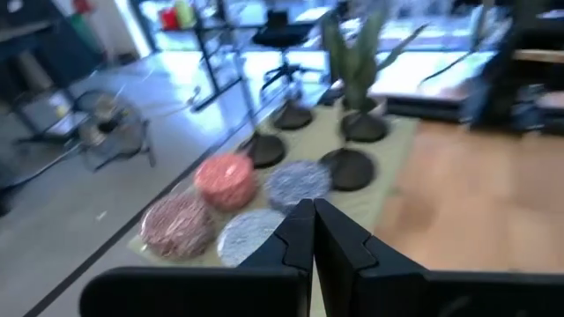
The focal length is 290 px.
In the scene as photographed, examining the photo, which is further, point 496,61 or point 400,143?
point 496,61

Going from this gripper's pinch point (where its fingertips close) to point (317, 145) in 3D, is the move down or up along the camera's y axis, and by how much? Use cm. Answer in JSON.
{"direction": "up", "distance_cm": 4.0}

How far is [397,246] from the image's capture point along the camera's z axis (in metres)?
0.388

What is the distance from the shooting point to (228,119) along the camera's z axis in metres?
2.590

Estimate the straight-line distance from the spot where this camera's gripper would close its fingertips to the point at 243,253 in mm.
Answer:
122

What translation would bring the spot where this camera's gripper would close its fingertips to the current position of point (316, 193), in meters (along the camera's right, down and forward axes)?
(0.018, 0.009, 0.139)

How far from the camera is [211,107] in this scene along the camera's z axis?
2831 mm

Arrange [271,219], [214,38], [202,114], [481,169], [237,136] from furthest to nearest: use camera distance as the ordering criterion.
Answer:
[214,38]
[202,114]
[237,136]
[481,169]
[271,219]

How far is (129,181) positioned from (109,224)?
1.310 ft

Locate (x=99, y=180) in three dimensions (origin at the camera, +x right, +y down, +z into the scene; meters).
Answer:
(-1.406, 0.141, 2.145)

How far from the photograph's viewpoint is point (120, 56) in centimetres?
420.4

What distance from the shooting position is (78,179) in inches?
86.62

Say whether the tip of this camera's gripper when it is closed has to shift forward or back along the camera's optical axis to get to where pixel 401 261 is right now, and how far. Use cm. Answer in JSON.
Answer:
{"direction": "back", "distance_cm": 4.9}

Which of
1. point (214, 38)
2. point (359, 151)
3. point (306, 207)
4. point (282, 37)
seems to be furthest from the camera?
point (214, 38)

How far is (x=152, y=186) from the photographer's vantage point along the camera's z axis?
198.7 cm

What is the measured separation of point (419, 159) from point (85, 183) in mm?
2392

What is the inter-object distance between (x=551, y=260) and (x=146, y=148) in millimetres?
2517

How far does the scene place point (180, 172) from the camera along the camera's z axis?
207.1cm

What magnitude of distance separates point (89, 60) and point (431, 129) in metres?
4.680

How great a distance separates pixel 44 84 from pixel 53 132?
3.165 ft

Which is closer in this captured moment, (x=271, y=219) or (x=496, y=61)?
(x=271, y=219)

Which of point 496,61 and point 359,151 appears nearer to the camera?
point 359,151

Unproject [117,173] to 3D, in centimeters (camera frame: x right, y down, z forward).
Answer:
(-128.0, 9.5, 217.2)

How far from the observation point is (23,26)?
2.979 metres

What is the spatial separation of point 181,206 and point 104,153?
96.77 inches

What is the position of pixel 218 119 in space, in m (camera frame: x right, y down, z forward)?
(-0.604, -0.388, 2.623)

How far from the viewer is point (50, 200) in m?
2.037
